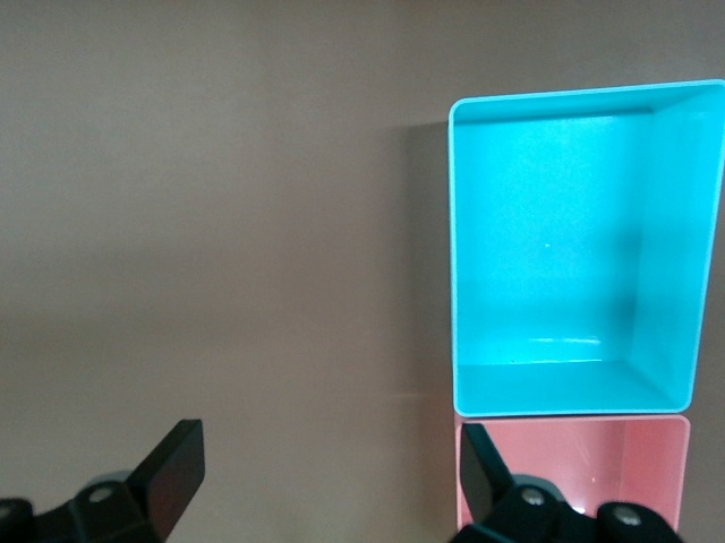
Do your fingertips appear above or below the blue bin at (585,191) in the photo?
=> Below.
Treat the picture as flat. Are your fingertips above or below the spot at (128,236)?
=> Below.
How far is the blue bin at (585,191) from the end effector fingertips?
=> 44.6 cm.
